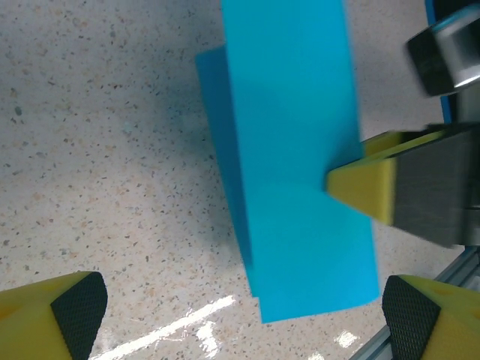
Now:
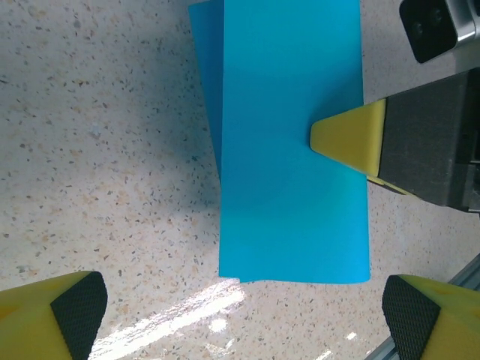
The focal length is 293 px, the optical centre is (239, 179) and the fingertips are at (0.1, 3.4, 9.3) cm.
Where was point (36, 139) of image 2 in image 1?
[77, 135]
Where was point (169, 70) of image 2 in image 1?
[189, 77]
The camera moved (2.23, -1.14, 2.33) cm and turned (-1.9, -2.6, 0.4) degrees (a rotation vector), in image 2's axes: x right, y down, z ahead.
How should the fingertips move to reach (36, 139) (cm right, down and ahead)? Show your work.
In image 1: (77, 135)
Lens distortion: small
Corrected for the turn = (77, 135) rotated by (1.9, 2.6, -0.4) degrees = (93, 127)
Disparity in x = 93 - 36 = 57 px
Pixels from centre = 93 - 239 = -146 px
Depth = (focal length · move right - pixels from centre · move ahead) / disparity = (293 · 2.23 - (-146) · 2.33) / 57 = (653.39 - (-340.18)) / 57 = 993.57 / 57 = 17.4 cm
Right of the camera ≈ -12.3 cm
Down from the camera ≈ -2.4 cm
From the fingertips = (right, down, depth) - fingertips = (-12.3, -2.4, 17.4) - (0.1, 3.4, 9.3) = (-12.4, -5.8, 8.1) cm
Between the fingers? no
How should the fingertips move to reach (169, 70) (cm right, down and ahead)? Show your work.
In image 1: (189, 77)
Lens distortion: small
Corrected for the turn = (189, 77) rotated by (1.9, 2.6, -0.4) degrees = (201, 67)
Disparity in x = 201 - 169 = 32 px
Pixels from centre = 201 - 239 = -38 px
Depth = (focal length · move right - pixels from centre · move ahead) / disparity = (293 · 2.23 - (-38) · 2.33) / 32 = (653.39 - (-88.54)) / 32 = 741.93 / 32 = 23.2 cm
Right of the camera = (x - centre x) · depth / focal length = (169 - 239) · 23.2 / 293 = -5.5 cm
Down from the camera = (y - centre y) · depth / focal length = (70 - 179) · 23.2 / 293 = -8.6 cm
From the fingertips = (right, down, depth) - fingertips = (-5.5, -8.6, 23.2) - (0.1, 3.4, 9.3) = (-5.6, -12.0, 13.9) cm
Between the fingers? no
